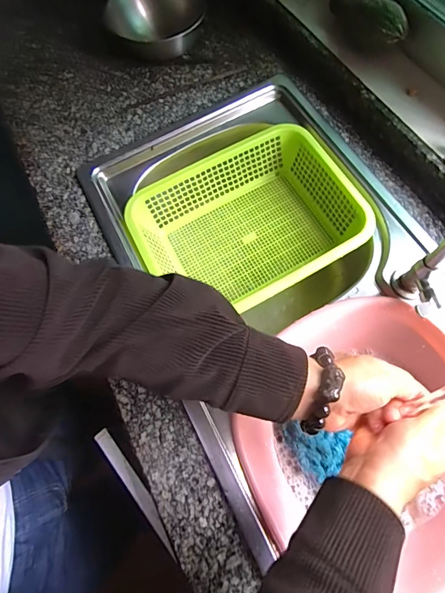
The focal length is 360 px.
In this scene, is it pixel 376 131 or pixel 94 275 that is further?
pixel 376 131

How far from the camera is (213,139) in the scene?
612mm

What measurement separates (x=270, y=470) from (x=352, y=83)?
58.1 cm

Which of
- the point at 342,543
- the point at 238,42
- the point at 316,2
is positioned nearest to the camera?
the point at 342,543

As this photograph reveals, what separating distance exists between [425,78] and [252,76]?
294 millimetres

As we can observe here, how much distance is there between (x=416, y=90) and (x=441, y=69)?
4.4cm

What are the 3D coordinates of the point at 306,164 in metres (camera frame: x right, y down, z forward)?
(0.149, -0.232, 0.597)

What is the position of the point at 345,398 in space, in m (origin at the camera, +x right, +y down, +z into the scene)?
(0.109, 0.088, 0.318)

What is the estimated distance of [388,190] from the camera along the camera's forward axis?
51.9 centimetres

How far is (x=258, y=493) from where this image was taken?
43.5cm

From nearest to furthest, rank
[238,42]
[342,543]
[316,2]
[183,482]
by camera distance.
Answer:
[342,543]
[183,482]
[316,2]
[238,42]

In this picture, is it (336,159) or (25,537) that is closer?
(25,537)

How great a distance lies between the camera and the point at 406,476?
0.995 feet

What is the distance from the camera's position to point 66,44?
707 mm

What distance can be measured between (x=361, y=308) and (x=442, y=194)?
220 mm

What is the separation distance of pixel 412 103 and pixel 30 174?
63.9 centimetres

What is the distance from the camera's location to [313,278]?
667 millimetres

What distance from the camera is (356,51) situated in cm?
54.5

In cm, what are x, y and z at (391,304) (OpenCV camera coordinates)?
(22.3, 0.9, 45.9)

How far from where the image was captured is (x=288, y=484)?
0.485m

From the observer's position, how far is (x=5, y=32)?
2.465ft

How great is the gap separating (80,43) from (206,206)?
0.432 m

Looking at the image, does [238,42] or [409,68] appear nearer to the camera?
[409,68]
